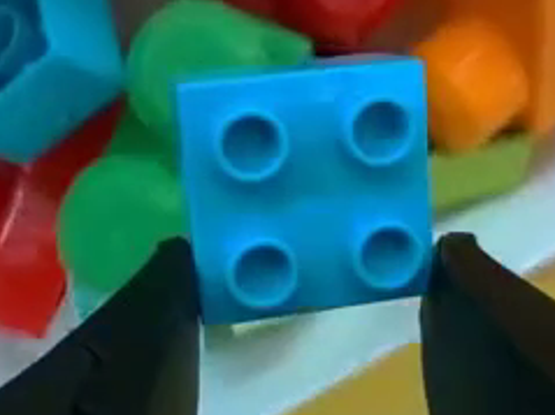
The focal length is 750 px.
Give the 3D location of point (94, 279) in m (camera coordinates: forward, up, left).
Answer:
(0.144, -0.014, 0.035)

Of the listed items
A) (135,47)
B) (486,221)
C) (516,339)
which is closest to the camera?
(516,339)

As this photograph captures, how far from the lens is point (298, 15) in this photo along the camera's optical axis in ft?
0.530

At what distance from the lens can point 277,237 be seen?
94mm

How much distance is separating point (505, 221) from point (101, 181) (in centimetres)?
10.2

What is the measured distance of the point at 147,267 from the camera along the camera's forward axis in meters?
0.095

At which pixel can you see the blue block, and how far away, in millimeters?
(305, 184), 94 millimeters

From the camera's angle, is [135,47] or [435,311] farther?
[135,47]

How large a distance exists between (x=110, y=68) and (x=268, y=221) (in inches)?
2.42

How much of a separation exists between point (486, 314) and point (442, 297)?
0.010m

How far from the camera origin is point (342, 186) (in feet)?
0.310

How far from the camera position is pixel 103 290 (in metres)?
0.145

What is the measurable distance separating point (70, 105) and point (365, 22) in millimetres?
65

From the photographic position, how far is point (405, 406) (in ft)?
0.787

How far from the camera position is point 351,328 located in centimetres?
17.2

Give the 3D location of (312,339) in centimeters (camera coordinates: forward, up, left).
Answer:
(17.4, -2.9, -0.8)

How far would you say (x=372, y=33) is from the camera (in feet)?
0.600

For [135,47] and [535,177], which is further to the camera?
[535,177]
